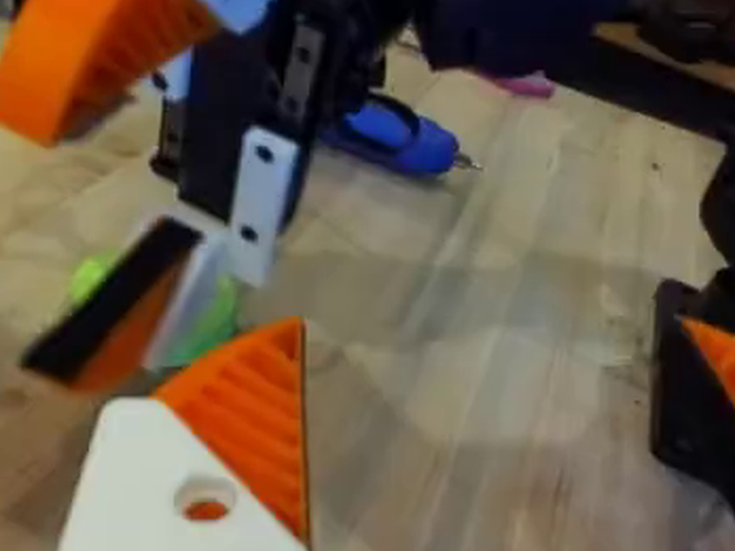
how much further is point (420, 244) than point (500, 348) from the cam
Point (420, 244) is farther by 7.7 cm.
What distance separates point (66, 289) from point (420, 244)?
That's roughly 25.2 cm.
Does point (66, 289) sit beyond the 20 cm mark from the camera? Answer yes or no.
Yes.
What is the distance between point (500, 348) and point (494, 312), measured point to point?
My estimate is 3.8 cm.
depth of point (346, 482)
Close to 36.2 cm.
